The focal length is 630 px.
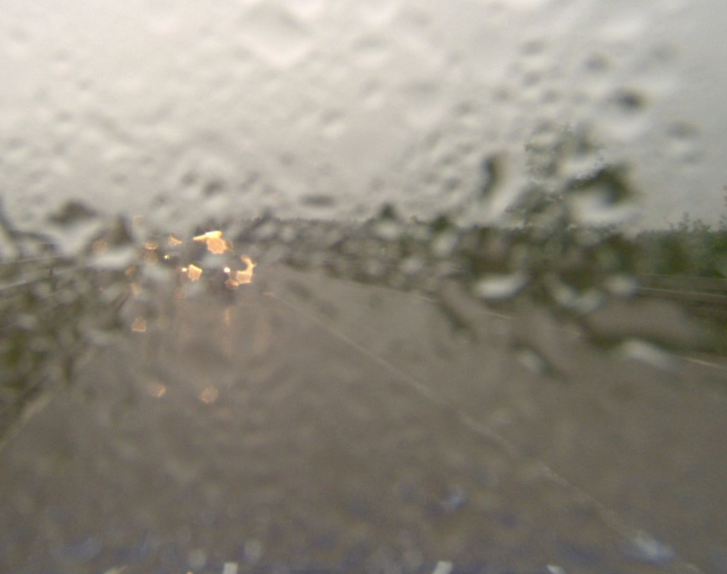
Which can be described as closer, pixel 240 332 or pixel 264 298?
pixel 240 332

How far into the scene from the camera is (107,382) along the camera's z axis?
715 centimetres

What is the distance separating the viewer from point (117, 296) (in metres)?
15.3

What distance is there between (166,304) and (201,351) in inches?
272

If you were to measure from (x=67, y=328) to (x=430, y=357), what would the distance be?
5.76 m

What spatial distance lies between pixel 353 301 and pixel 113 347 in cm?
806

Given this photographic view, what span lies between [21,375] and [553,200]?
17.7 m

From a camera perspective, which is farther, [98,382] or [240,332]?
[240,332]

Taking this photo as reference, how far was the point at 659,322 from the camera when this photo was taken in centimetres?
1016

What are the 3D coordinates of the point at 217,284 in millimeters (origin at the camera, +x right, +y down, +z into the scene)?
(-4464, -83, 18549)

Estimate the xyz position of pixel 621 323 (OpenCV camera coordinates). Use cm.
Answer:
(379, 52, 1081)

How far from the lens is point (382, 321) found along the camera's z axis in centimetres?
1296

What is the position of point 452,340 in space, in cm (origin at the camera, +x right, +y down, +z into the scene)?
(128, 82, 1053)

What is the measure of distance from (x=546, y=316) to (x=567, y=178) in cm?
923

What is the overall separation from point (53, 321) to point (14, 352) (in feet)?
7.22

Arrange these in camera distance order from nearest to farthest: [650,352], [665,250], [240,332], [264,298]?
1. [650,352]
2. [240,332]
3. [665,250]
4. [264,298]

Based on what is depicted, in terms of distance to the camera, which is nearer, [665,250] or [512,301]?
[512,301]

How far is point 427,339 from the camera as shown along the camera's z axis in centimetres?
1066

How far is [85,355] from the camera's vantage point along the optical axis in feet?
28.6

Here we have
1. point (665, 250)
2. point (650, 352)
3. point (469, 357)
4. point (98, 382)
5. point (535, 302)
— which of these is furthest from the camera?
point (665, 250)

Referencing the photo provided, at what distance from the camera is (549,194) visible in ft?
70.7

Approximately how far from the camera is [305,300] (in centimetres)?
1695

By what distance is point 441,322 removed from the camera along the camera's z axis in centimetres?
1287
